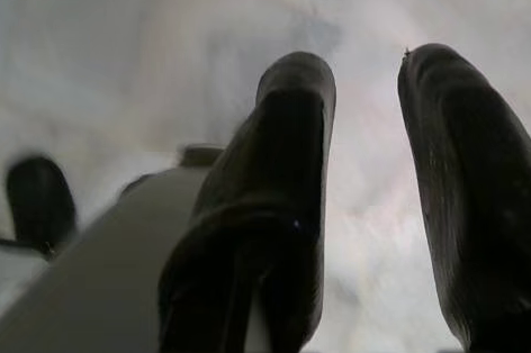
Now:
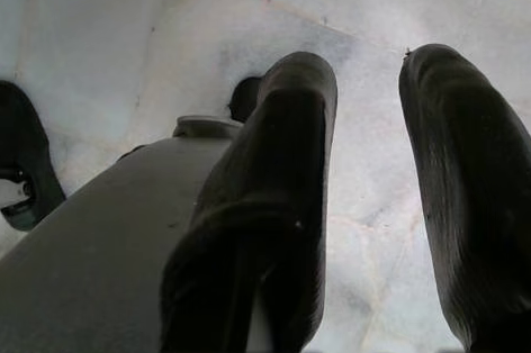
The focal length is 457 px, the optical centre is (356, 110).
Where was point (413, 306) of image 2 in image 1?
[402, 299]
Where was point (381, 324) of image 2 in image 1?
[371, 318]
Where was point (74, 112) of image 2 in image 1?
[64, 99]
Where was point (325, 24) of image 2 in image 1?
[315, 14]
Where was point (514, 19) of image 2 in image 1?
[501, 12]
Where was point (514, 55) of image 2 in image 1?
[501, 48]
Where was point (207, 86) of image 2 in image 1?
[197, 74]
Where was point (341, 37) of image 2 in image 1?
[330, 28]
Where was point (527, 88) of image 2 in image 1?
[514, 80]
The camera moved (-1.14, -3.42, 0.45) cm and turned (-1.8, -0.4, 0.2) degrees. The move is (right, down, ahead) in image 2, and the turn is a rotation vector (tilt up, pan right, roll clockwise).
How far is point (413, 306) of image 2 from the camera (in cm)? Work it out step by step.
In image 1: (402, 299)
Lens distortion: small
Corrected for the turn = (402, 299) rotated by (1.8, 0.4, -0.2) degrees = (405, 282)
Disparity in y = 282 - 306 = -24 px
Pixels from centre = 282 - 110 = 172 px
Depth = (focal length × move down - pixels from centre × move ahead) / disparity = (457 × (-3.42) - 172 × 0.45) / (-24) = (-1562.94 - 77.4) / (-24) = -1640.34 / (-24) = 68.3 cm
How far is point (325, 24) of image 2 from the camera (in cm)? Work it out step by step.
In image 1: (315, 14)
Lens distortion: small
Corrected for the turn = (315, 14) rotated by (1.8, 0.4, -0.2) degrees = (318, -1)
Disparity in y = -1 - 24 = -25 px
Pixels from centre = -1 - 110 = -111 px
Depth = (focal length × move down - pixels from centre × move ahead) / disparity = (457 × (-3.42) - (-111) × 0.45) / (-25) = (-1562.94 - (-49.95)) / (-25) = -1512.99 / (-25) = 60.5 cm
